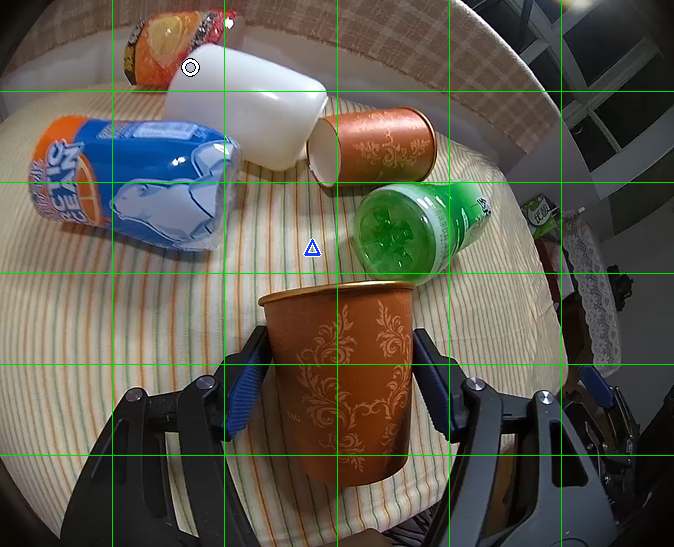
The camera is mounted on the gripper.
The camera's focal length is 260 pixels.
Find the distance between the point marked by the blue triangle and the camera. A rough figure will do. The camera sees the point marked by the blue triangle at a depth of 17 cm.
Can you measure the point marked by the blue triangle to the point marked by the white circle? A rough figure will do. The 3D distance between the point marked by the blue triangle and the point marked by the white circle comes to 14 cm.
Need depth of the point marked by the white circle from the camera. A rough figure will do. As far as I can tell, the point marked by the white circle is 10 cm from the camera.
